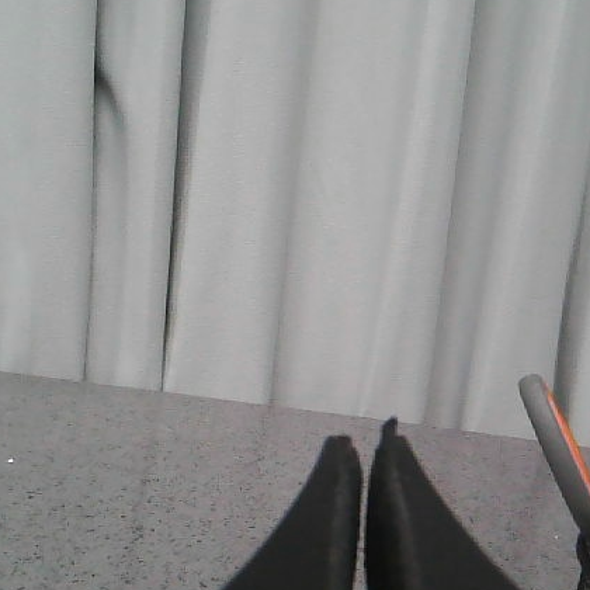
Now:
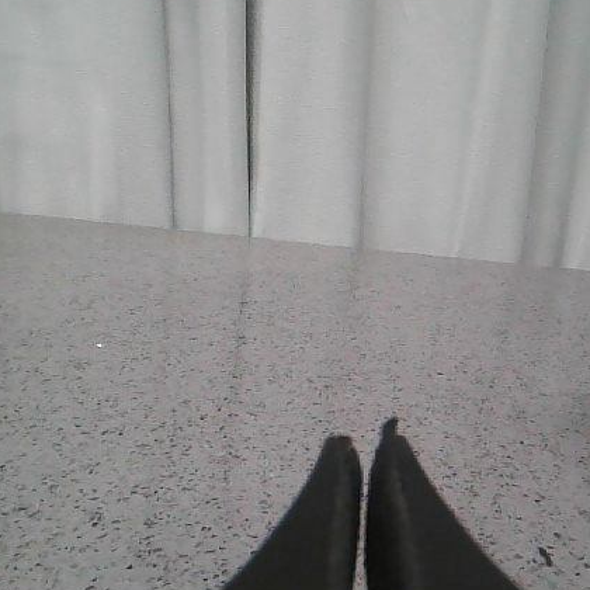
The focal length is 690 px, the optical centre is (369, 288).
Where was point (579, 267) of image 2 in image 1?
[478, 430]
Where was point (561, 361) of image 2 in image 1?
hidden
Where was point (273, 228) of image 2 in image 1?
[185, 383]
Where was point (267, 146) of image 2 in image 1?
[185, 306]
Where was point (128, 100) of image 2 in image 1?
[50, 257]
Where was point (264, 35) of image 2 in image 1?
[190, 207]
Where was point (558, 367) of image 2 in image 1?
hidden
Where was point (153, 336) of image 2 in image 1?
[47, 527]
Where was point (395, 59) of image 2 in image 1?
[313, 231]
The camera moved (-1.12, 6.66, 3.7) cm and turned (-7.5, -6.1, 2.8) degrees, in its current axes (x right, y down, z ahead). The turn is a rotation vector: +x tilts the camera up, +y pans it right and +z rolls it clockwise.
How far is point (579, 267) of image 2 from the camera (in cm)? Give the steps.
In image 1: (478, 430)
Lens distortion: small
With the camera's turn undone = (478, 430) rotated by (7.5, 6.1, -2.8) degrees = (557, 333)
Parallax in y = 333 − 267 = 66 px
Pixels from centre = 333 − 288 = 45 px
Depth = (focal length × move down − pixels from centre × move ahead) ÷ parallax = (690 × 6.66 − 45 × 3.7) ÷ 66 = (4595.4 − 166.5) ÷ 66 = 4428.9 ÷ 66 = 67.1 cm
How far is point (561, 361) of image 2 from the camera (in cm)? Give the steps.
In image 1: hidden, so can't triangulate
Estimated depth ≈ 45.1 cm
